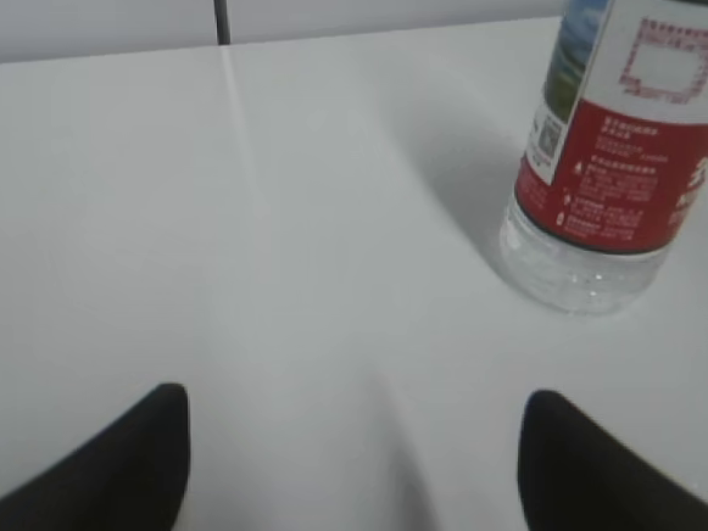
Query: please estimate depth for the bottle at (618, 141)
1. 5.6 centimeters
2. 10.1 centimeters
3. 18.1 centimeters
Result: 3. 18.1 centimeters
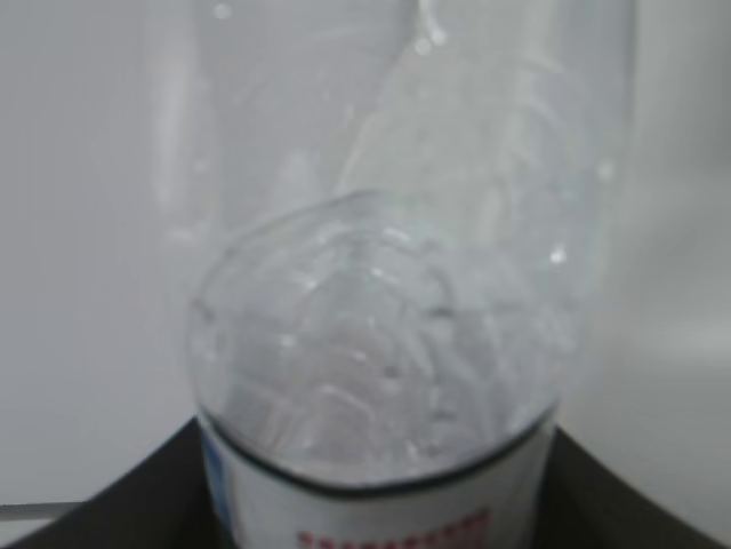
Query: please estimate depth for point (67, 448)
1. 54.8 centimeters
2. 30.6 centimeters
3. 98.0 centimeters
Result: 2. 30.6 centimeters
